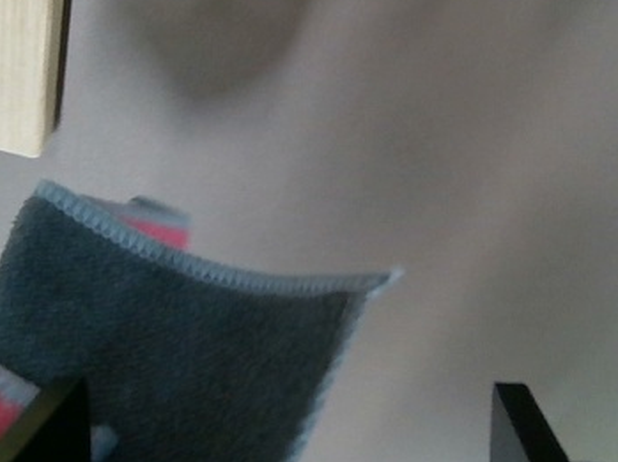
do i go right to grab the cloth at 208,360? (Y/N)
N

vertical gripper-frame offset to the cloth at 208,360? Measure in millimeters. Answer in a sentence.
Relative to where the jaws point in the wrist view, the cloth at 208,360 is 12 mm up.

